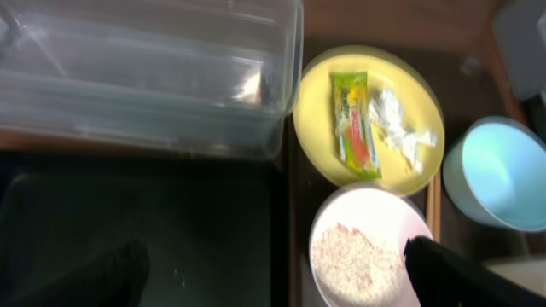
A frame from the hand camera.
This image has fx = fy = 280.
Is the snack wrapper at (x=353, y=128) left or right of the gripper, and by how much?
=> 90mm right
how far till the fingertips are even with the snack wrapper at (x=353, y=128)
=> 229mm
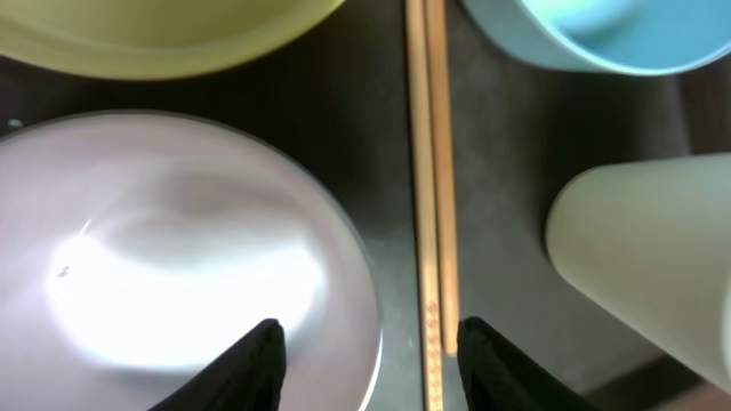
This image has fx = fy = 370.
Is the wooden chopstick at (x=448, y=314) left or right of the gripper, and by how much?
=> 35mm right
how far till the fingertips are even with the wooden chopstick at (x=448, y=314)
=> 53mm
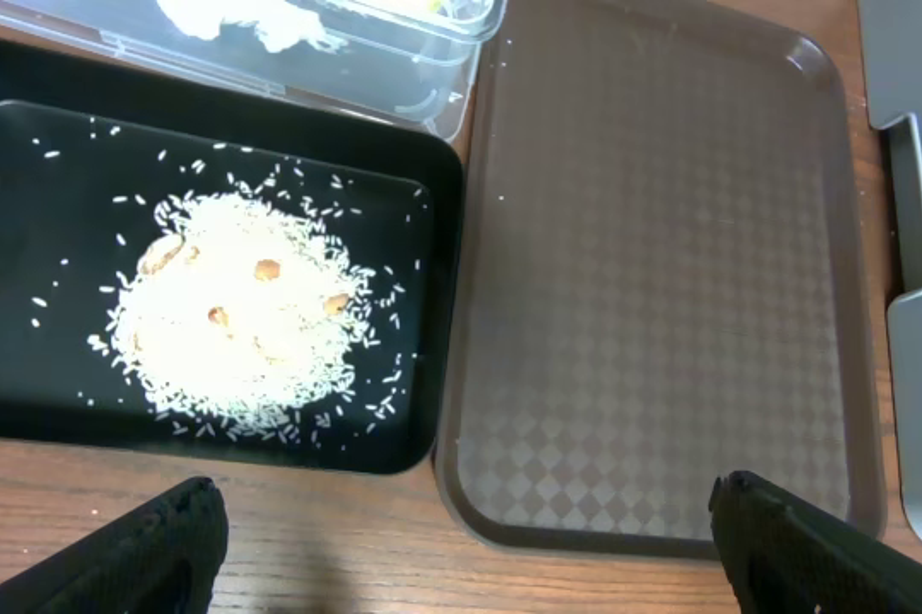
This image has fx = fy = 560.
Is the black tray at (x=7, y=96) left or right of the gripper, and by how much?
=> 246mm left
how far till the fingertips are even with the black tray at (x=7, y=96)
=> 244mm
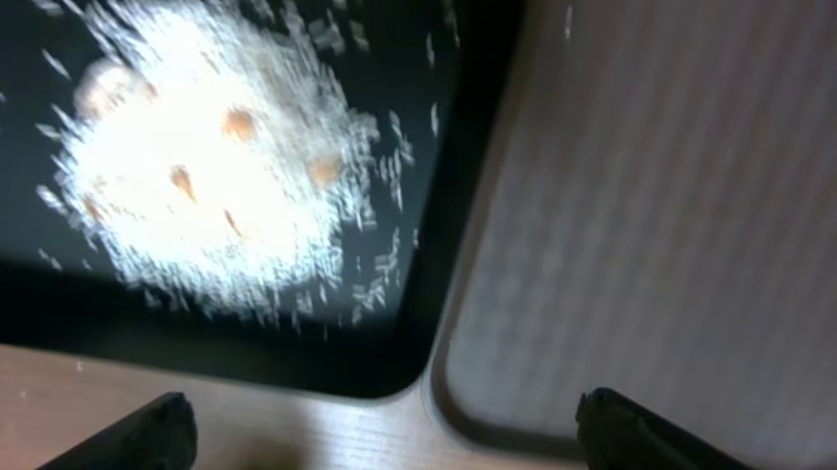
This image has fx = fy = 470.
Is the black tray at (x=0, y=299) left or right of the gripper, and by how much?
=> 169mm left
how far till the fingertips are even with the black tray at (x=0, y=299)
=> 102mm
